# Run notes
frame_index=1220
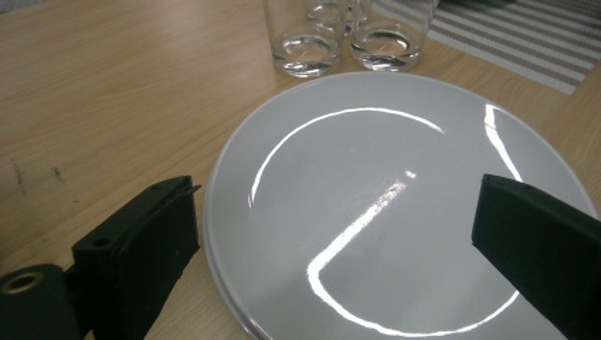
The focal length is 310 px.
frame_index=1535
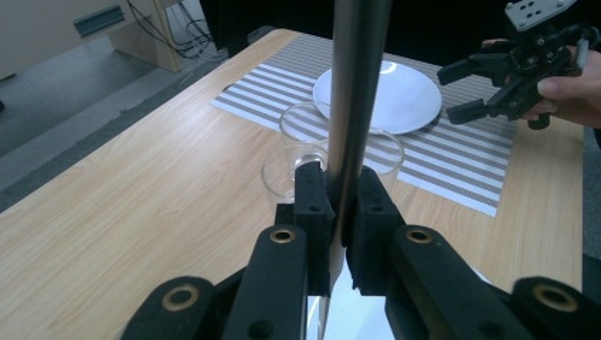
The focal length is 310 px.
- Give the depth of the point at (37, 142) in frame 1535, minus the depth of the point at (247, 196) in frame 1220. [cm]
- 117.6 centimetres
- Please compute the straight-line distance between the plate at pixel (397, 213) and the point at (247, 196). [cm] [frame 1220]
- 8.9 centimetres
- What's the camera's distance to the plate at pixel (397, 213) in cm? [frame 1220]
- 18.0 centimetres
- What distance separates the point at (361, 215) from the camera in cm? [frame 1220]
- 18.0 centimetres
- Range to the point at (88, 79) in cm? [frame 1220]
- 27.7 centimetres
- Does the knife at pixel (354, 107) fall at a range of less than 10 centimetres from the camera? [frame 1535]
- yes
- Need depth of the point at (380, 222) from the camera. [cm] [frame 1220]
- 17.7 centimetres
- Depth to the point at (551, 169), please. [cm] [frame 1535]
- 39.7 centimetres
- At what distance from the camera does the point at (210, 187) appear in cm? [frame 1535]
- 39.5 centimetres
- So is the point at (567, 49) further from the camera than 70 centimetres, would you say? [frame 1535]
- no
